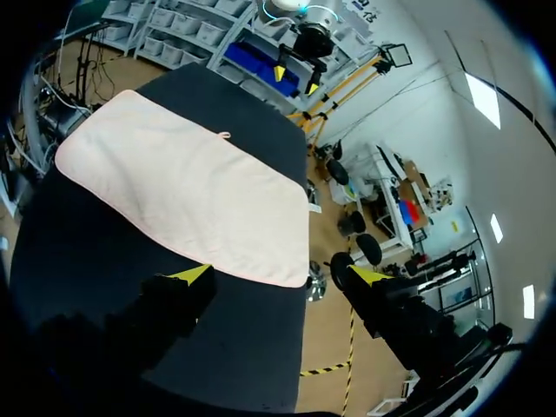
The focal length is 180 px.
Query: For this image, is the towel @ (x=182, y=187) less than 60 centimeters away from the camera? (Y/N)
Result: Y
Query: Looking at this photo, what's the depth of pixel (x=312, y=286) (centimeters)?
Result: 131.0 centimeters
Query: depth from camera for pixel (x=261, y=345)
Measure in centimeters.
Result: 29.4 centimeters
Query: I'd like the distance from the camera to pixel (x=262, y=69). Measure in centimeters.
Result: 137.7 centimeters
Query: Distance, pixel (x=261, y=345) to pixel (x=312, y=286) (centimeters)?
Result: 110.3 centimeters
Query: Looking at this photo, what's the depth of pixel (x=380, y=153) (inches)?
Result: 76.7 inches
